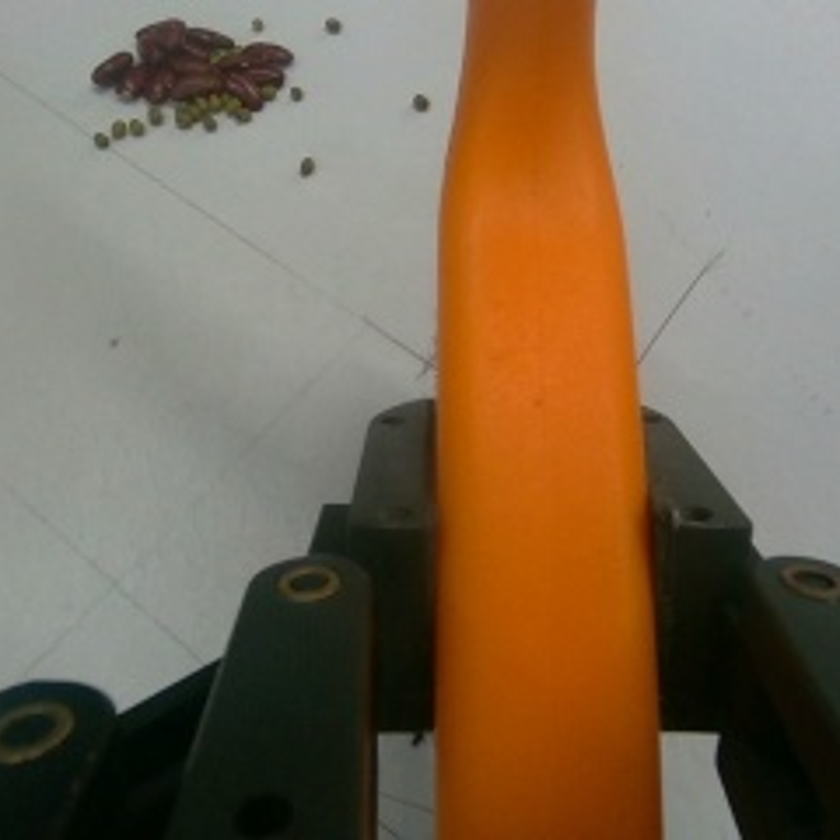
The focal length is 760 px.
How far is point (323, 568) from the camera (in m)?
0.076
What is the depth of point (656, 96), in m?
0.255
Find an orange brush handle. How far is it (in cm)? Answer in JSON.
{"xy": [547, 684], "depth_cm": 7.6}
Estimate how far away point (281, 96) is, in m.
0.247
